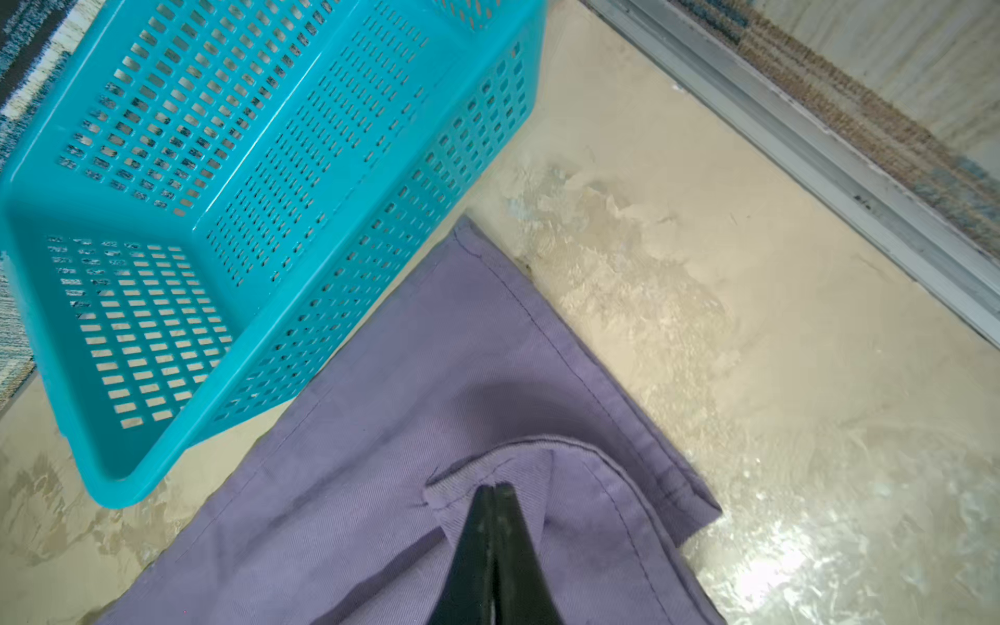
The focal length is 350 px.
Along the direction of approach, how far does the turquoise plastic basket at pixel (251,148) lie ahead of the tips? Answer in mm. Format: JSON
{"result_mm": 277}
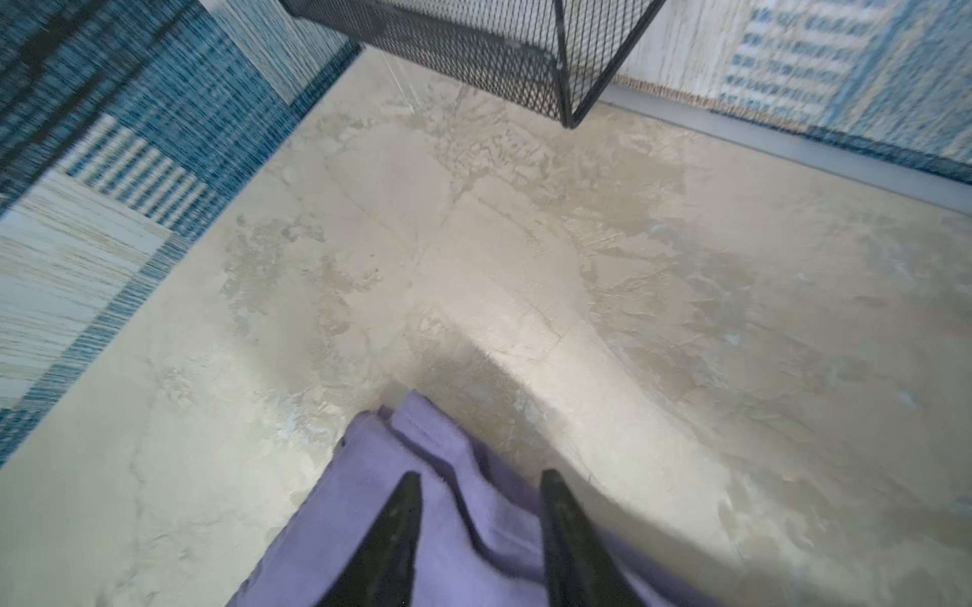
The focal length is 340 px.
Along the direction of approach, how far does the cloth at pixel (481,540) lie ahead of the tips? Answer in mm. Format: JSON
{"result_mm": 53}
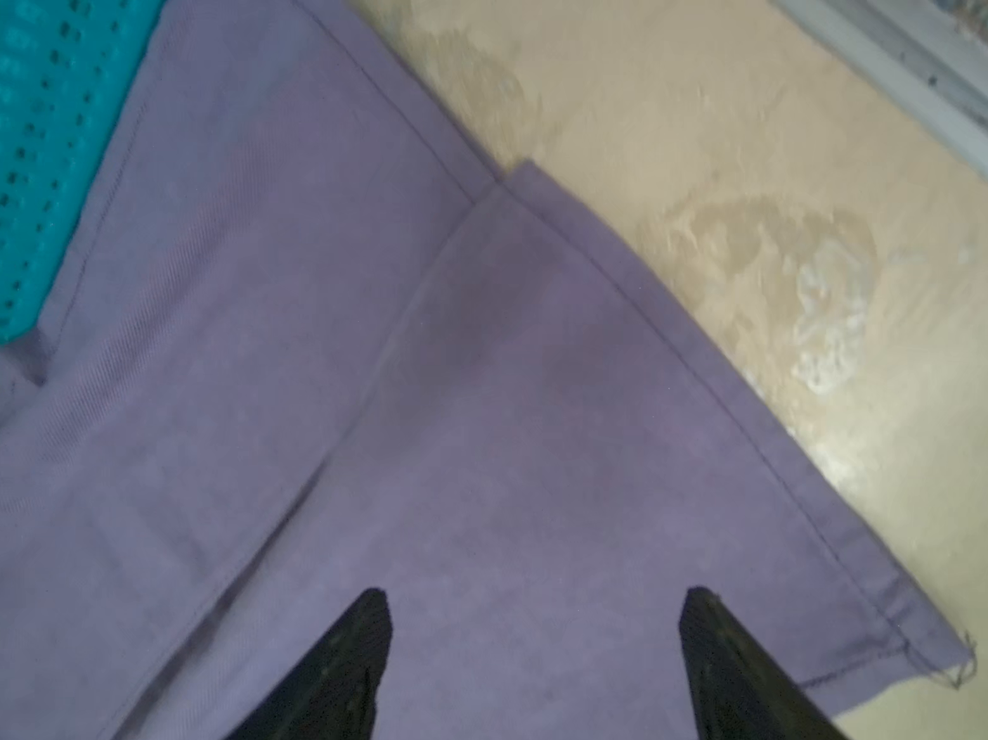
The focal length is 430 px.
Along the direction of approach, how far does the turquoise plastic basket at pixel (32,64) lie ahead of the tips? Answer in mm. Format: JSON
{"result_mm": 139}
